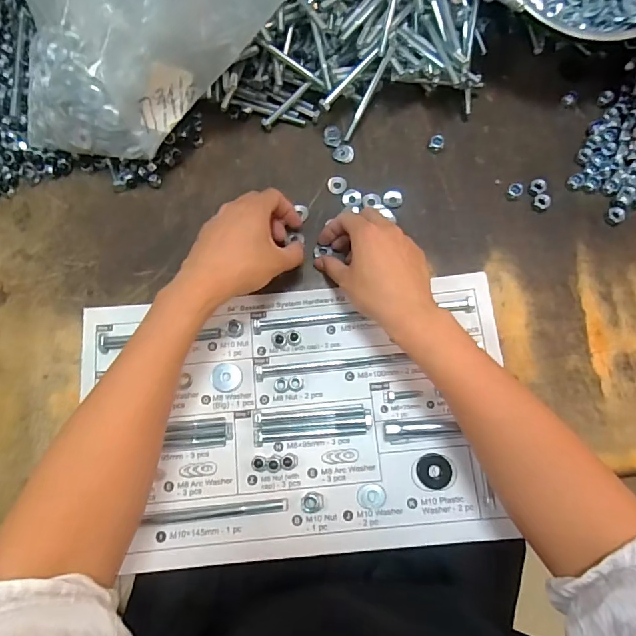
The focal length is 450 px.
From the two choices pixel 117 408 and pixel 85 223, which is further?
pixel 85 223

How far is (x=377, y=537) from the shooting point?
397 millimetres

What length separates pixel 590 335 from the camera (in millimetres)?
444

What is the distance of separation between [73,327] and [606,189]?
1.858 ft

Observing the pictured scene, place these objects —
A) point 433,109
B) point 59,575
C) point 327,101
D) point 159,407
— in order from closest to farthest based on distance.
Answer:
point 59,575 < point 159,407 < point 327,101 < point 433,109

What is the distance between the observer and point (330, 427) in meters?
0.42

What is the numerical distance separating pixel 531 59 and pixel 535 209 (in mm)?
190

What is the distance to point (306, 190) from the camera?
0.49 meters

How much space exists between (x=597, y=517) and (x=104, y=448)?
324 mm

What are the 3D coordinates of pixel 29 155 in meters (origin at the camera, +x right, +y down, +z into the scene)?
(-0.311, -0.175, 0.490)

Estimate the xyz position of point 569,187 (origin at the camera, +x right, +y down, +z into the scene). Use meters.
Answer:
(0.267, -0.138, 0.482)

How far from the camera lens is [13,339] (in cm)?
45.3

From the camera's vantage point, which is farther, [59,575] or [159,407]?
[159,407]

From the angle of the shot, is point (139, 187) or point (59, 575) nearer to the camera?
point (59, 575)

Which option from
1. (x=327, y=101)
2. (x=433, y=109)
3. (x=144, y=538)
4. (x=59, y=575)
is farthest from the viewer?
(x=433, y=109)

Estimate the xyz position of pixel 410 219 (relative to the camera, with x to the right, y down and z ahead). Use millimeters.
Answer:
(97, -103, 478)

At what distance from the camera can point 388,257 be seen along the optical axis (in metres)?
0.39

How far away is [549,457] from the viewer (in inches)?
12.28

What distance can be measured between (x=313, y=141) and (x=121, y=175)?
210 mm

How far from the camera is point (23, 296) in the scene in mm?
466

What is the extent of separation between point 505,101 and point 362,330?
0.31 metres

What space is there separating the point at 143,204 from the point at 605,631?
519 millimetres

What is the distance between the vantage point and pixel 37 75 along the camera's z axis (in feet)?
1.43
